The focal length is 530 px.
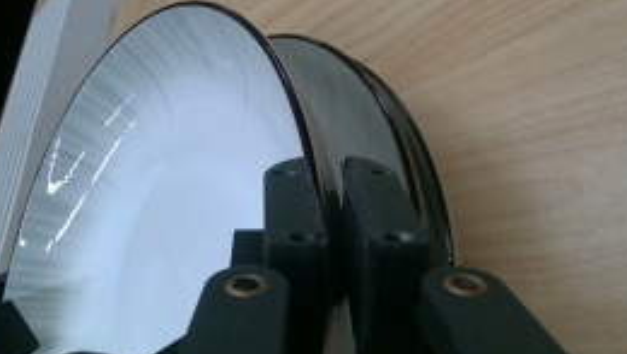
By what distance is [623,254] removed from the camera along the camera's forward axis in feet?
0.39

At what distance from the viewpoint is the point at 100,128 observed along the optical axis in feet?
0.68

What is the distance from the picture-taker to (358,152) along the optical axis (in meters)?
0.12

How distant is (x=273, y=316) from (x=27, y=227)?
189 mm

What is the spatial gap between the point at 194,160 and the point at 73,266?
7.2 cm

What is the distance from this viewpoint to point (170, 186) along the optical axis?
202mm

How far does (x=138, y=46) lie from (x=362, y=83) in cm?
10.3

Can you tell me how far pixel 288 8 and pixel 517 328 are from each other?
0.21 metres

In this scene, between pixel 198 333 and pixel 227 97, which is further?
pixel 227 97

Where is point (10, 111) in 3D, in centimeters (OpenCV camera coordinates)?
(-37.1, -8.0, 61.9)

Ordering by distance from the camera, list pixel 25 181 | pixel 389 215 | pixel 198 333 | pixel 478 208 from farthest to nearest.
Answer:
pixel 25 181 > pixel 478 208 > pixel 389 215 > pixel 198 333

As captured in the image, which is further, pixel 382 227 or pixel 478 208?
pixel 478 208

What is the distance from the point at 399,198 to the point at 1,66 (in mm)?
1209

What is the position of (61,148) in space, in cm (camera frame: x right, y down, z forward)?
(-10.5, -1.2, 21.1)

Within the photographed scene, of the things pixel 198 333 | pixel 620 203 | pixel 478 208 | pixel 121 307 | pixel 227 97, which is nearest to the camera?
pixel 198 333

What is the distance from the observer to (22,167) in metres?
0.49

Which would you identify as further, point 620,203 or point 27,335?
point 27,335

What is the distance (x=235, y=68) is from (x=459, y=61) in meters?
0.07

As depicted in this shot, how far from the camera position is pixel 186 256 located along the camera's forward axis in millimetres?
189

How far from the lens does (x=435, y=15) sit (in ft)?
0.59

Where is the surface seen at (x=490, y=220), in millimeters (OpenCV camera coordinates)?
(47, 12, 143)

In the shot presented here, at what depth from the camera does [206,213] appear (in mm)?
187

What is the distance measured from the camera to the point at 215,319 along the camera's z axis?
0.207 feet
